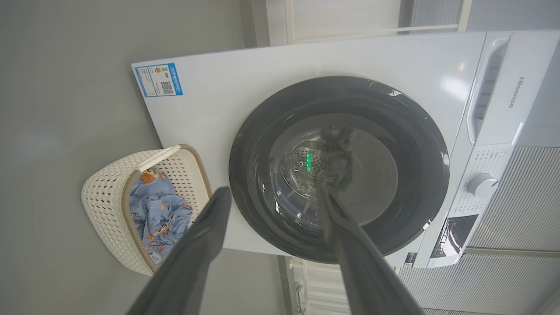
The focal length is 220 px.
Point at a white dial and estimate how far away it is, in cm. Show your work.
Pixel: (481, 184)
Edges: (474, 195), (490, 174)
Size in the image = sqrt((490 - 474)^2 + (195 - 174)^2) = 26 px
Real size: about 5.2 cm
Depth = focal length * real size / size in the image = 220 * 5.2 / 26 = 44.0 cm
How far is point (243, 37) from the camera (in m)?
1.018
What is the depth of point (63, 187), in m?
0.360
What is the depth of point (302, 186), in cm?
57.3
